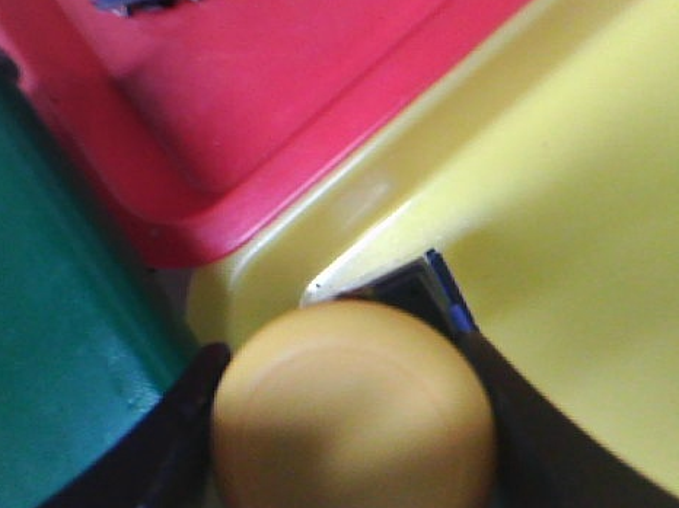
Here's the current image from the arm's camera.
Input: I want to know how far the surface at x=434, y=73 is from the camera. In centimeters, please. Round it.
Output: 19 cm.
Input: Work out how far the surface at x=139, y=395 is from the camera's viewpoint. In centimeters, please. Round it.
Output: 16 cm.
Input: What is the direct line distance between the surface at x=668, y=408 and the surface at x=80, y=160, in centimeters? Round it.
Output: 17 cm.
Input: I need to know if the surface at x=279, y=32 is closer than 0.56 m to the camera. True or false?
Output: True.
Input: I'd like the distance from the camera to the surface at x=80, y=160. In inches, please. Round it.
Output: 8 in.
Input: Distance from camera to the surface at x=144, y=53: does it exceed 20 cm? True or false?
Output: True.
